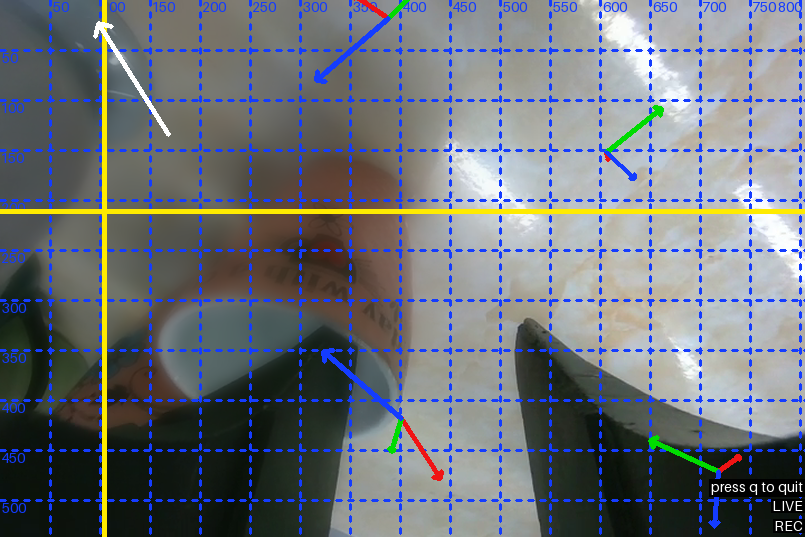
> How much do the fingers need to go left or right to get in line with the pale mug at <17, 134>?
4 in to the left.
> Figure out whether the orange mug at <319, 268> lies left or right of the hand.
Left.
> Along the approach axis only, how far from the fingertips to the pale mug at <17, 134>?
About 1 in.
